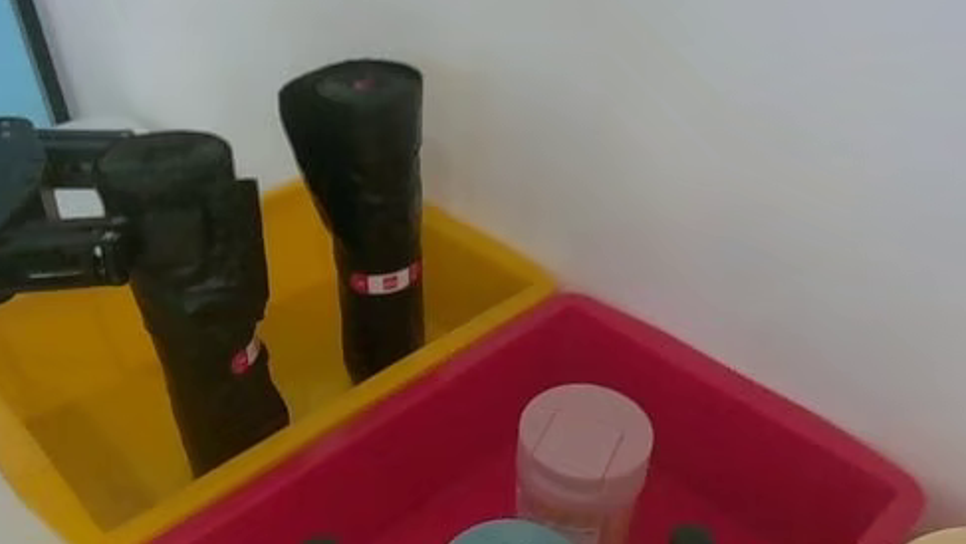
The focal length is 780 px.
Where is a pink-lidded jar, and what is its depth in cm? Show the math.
Pixel: (586, 439)
Edges: (518, 462), (635, 498)
Size in the image = √((635 - 518)² + (498 - 462)²) = 122 px
True size ≈ 4.5 cm
Distance = focal length × true size / size in the image = 780 × 4.5 / 122 = 28.8 cm
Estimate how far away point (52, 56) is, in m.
0.755
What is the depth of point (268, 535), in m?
0.290
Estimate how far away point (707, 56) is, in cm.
28.4
